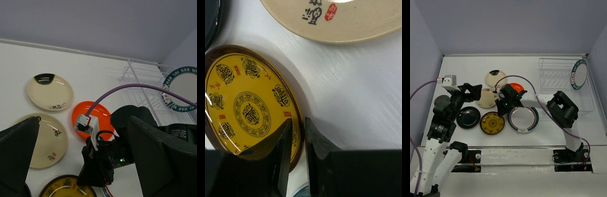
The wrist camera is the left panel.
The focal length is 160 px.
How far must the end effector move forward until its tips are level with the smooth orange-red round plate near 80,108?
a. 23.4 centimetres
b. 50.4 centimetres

a.

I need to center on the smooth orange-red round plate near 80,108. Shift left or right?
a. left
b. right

a.

